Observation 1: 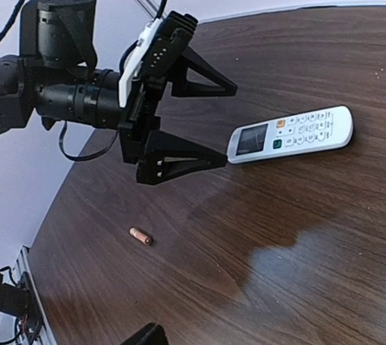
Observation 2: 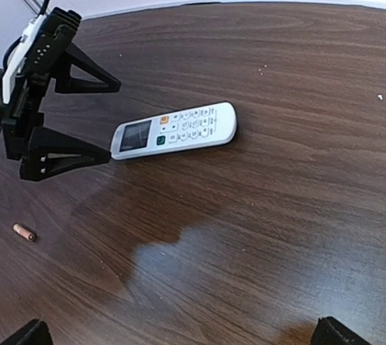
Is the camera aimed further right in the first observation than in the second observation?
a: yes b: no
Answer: b
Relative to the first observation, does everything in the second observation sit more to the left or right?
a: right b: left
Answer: b
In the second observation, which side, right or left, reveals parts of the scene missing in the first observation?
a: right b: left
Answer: a
